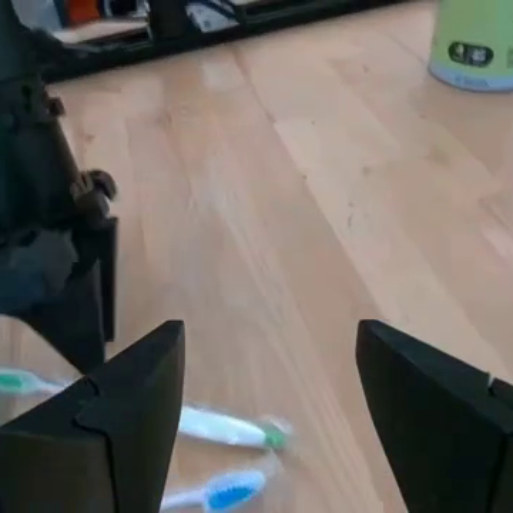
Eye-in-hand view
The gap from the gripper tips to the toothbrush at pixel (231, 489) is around 15.0 cm.
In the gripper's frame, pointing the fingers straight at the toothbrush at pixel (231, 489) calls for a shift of 0.8 cm to the left and 12.9 cm down.
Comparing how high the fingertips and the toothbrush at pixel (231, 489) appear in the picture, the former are higher.
